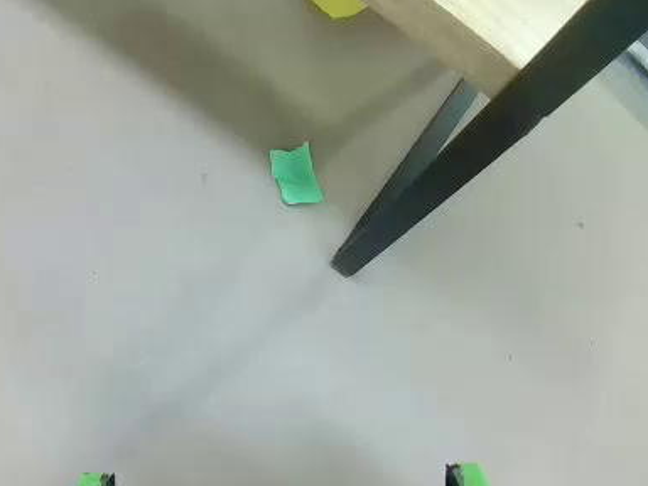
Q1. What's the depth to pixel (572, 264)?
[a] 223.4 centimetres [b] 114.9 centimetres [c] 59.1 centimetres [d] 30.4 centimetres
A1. [d]

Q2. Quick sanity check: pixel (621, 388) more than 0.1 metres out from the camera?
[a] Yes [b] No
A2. [a]

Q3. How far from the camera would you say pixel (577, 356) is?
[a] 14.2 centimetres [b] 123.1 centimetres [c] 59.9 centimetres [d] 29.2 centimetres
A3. [d]

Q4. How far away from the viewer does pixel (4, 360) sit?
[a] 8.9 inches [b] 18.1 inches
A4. [a]

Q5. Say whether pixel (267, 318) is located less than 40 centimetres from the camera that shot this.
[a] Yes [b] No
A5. [a]

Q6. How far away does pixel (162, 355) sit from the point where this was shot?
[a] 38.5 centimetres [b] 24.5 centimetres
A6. [b]

